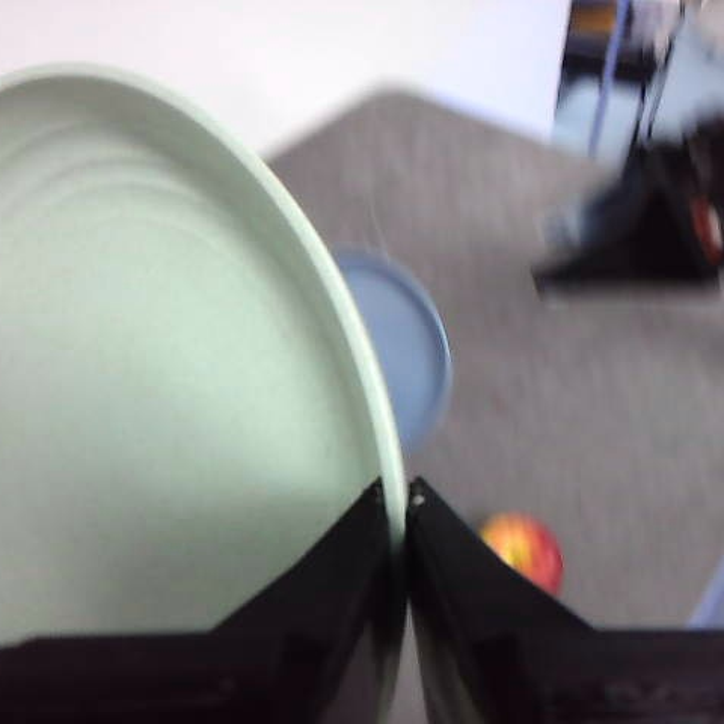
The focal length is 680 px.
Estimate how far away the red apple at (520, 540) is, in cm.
54.0
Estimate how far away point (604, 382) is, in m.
0.725
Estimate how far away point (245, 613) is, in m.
0.083
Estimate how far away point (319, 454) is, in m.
0.151
